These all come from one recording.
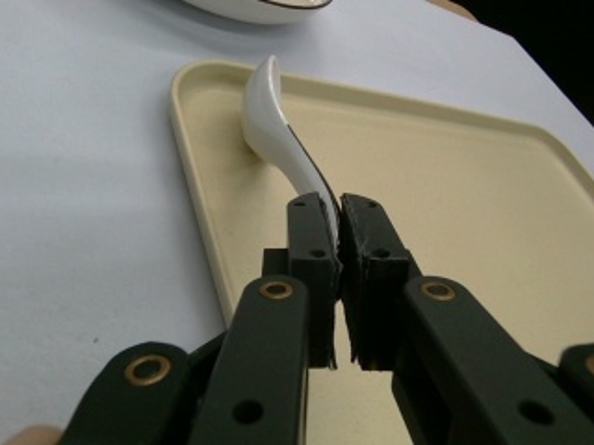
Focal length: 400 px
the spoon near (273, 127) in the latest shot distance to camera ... 15.0 centimeters
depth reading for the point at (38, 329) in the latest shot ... 10.9 centimeters
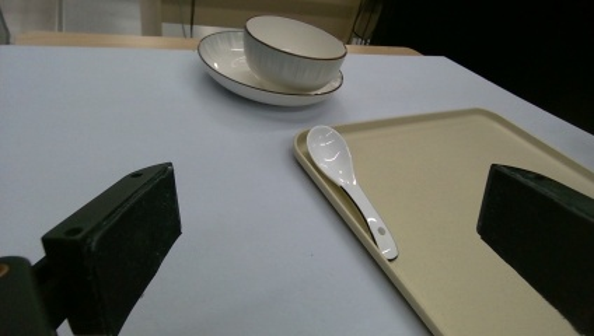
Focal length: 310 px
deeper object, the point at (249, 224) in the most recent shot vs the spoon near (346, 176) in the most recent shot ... the spoon near (346, 176) in the most recent shot
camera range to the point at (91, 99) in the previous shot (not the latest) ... 16.1 centimeters
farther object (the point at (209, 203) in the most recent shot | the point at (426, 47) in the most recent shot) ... the point at (426, 47) in the most recent shot
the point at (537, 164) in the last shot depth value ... 39.7 centimeters
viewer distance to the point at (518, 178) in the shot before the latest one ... 31.4 centimeters
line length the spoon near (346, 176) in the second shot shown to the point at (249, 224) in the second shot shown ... 9.5 centimeters
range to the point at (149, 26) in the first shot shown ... 20.4 centimeters
